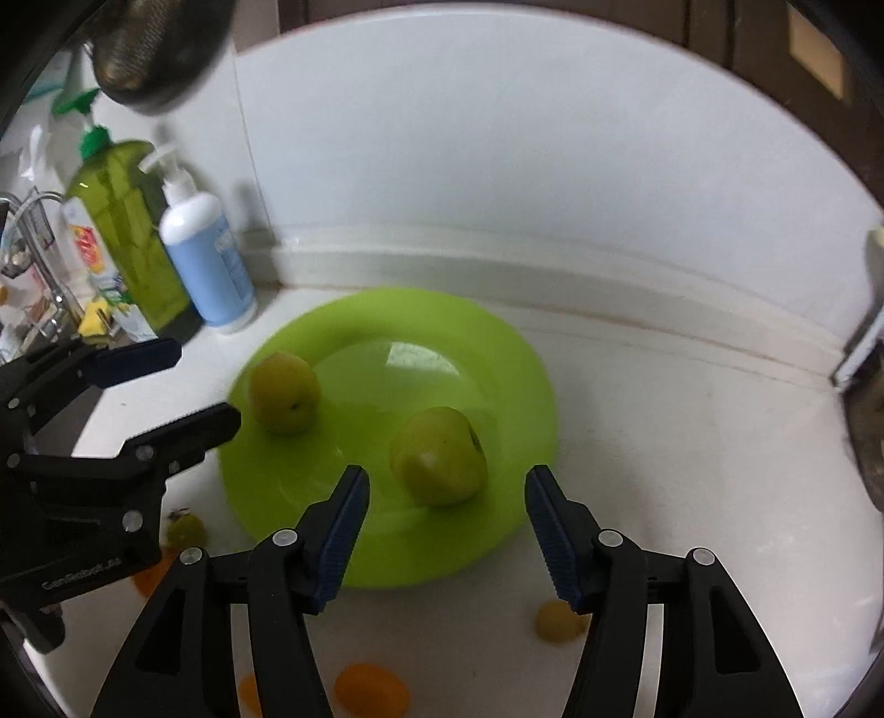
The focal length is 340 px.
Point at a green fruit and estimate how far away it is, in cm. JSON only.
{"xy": [437, 454], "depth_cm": 15.7}
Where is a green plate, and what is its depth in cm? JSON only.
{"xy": [388, 355], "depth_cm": 24.8}
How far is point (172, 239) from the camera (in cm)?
18.7
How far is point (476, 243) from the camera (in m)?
0.266
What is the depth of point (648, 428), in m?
0.213
